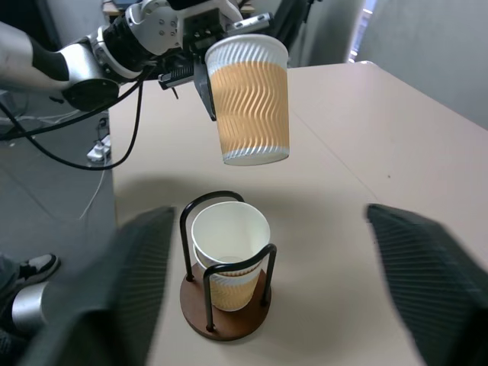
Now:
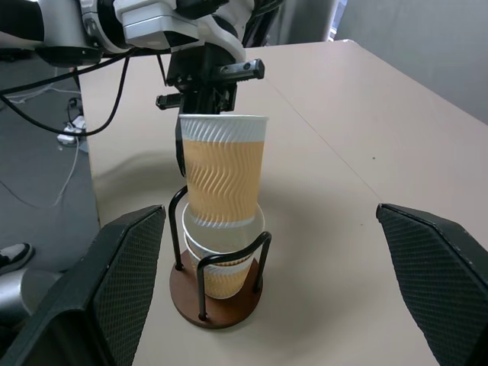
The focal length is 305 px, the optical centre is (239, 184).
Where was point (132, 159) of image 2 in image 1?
[151, 174]
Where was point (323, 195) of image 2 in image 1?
[337, 212]
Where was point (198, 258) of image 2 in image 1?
[205, 267]
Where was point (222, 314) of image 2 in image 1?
[229, 326]
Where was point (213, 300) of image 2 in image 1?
[221, 311]
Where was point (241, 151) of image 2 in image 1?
moved
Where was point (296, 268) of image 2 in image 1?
[306, 284]
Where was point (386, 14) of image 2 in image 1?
[407, 35]
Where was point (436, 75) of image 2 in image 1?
[459, 95]
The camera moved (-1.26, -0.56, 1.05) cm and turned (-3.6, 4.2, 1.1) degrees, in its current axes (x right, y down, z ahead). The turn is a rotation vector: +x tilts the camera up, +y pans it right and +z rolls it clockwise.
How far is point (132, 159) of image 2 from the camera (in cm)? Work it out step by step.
Same point in image 1: (151, 174)
Lens distortion: small
Corrected for the turn = (151, 174) rotated by (3.6, -4.2, -1.1) degrees = (125, 156)
Disparity in x = 125 - 132 = -7 px, too small to triangulate
Depth by eye ≈ 46.3 cm
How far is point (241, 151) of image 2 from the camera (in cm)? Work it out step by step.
Same point in image 1: it moved, so can't triangulate
Depth by eye ≈ 20.6 cm
